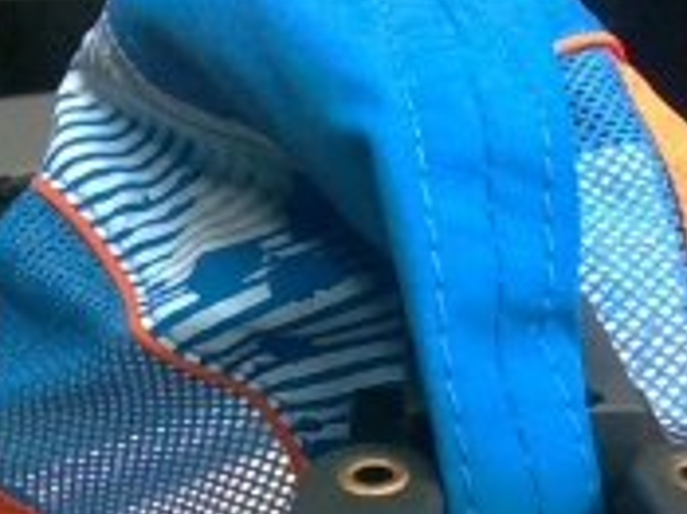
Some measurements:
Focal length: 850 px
How much distance separates the camera from the point at x=563, y=472 (inches)? Use a full sentence.
From the look of it, the point at x=563, y=472 is 3.0 inches from the camera.
depth from camera for the point at x=598, y=331
(in inches) Use a full sentence.
The camera is separated from the point at x=598, y=331 by 3.7 inches.
Identify the one closer to the camera: the point at x=551, y=292 or the point at x=147, y=406. Use a full sentence.
Depth-wise, of the point at x=551, y=292 and the point at x=147, y=406, the nearer is the point at x=551, y=292.
Checking: how far is the point at x=465, y=468 from my camera right now (inches)? Use a full sentence.
Looking through the camera, the point at x=465, y=468 is about 2.9 inches away.
Tell me the distance from the camera to the point at x=437, y=429. (in inches) Tell me briefly.
The depth of the point at x=437, y=429 is 3.0 inches.
distance camera the point at x=480, y=194
(in inches) Tell me briefly.
The point at x=480, y=194 sits 3.3 inches from the camera.
Let me check the distance from the point at x=147, y=406 to the point at x=598, y=331. (in inches) Reply in plain English.
Straight-line distance, the point at x=147, y=406 to the point at x=598, y=331: 2.2 inches.
